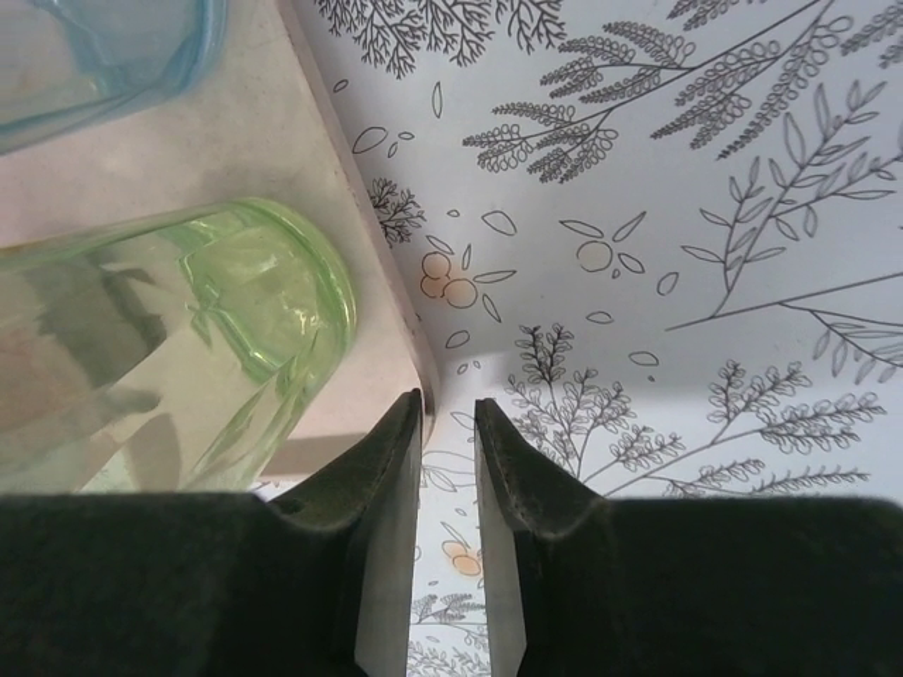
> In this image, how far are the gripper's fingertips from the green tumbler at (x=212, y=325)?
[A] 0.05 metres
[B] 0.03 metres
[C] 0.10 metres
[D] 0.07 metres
[D]
